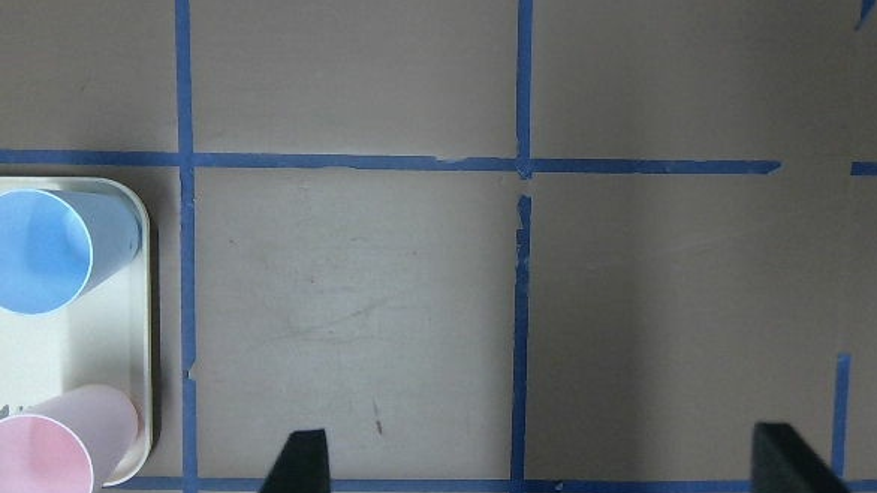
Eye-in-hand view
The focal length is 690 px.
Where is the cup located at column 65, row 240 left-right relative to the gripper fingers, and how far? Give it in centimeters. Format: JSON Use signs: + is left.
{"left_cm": 30.5}
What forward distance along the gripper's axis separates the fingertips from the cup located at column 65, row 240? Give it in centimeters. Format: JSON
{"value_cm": 31.9}
